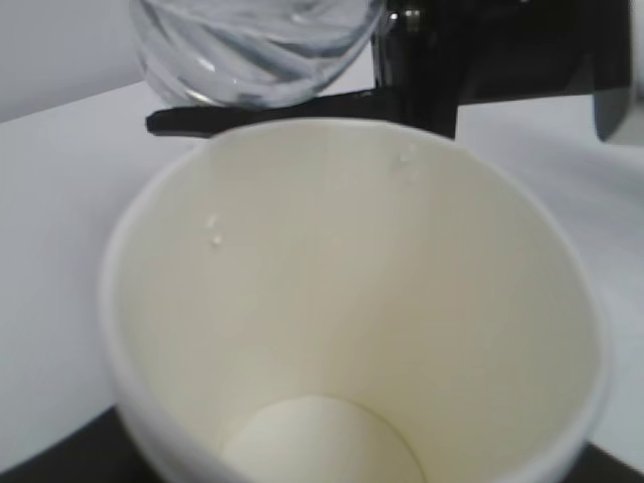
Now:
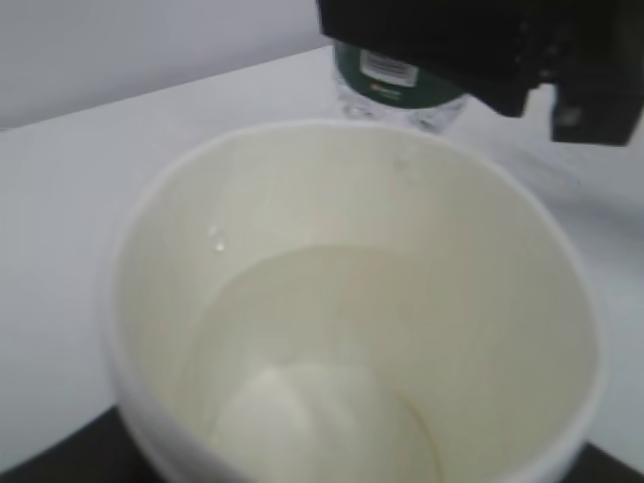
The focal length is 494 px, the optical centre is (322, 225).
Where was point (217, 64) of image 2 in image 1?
[64, 96]
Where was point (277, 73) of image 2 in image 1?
[133, 101]
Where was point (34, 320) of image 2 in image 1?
out of view
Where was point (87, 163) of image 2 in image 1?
out of view
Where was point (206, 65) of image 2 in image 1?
[52, 97]
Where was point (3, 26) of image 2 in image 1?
out of view
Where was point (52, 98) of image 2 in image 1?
out of view
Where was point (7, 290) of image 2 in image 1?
out of view
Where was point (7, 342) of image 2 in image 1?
out of view
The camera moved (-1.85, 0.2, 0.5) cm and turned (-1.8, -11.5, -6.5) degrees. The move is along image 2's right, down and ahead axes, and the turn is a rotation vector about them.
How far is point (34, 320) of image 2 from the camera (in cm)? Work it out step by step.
In image 1: out of view, so can't triangulate
Depth ≈ 20.4 cm
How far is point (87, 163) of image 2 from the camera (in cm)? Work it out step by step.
In image 1: out of view, so can't triangulate
Depth ≈ 29.4 cm
